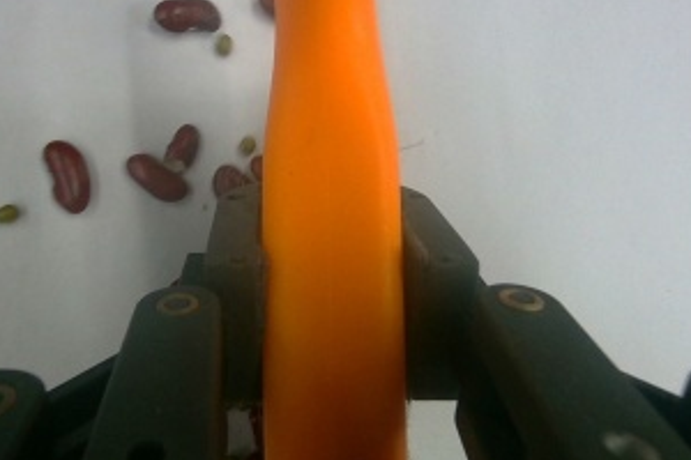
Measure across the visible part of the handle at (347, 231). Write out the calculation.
Actual size ≈ 2.1 cm
Edge pixels: (260, 233), (401, 231)
Size in pixels = √((401 - 260)² + (233 - 231)²) = 141 px
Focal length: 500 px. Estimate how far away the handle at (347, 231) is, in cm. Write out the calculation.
Distance from the camera = focal length · actual size / size in pixels = 500 · 2.1 / 141 = 7.4 cm
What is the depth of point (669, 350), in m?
0.20
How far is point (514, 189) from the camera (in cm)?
16.7
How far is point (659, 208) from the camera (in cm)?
20.0
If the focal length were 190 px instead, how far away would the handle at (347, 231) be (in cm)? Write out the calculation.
Distance from the camera = focal length · actual size / size in pixels = 190 · 2.1 / 141 = 2.8 cm
